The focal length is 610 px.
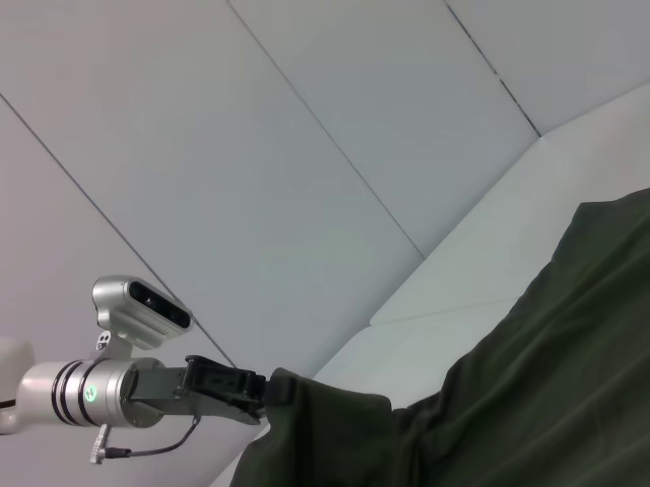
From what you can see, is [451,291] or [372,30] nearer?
[451,291]

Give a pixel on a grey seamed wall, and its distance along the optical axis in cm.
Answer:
(254, 132), 105.5 cm

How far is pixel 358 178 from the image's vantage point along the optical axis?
1.115 m

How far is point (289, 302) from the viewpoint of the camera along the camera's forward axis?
1022mm

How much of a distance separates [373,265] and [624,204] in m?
0.484

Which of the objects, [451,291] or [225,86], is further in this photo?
[225,86]

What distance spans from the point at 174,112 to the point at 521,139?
0.692m

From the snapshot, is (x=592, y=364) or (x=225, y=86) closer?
(x=592, y=364)

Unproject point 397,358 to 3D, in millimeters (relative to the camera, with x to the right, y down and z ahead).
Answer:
(85, 142, 785)

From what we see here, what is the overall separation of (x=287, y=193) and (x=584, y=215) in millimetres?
500

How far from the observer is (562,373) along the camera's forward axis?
49.3 centimetres

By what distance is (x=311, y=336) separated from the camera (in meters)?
1.023

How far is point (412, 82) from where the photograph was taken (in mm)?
1189

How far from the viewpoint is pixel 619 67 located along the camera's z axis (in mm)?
1076

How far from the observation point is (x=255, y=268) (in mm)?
1011

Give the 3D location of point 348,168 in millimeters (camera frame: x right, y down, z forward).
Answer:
(33, -142, 1109)

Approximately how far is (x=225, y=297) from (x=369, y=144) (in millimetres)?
390

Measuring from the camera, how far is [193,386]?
461mm
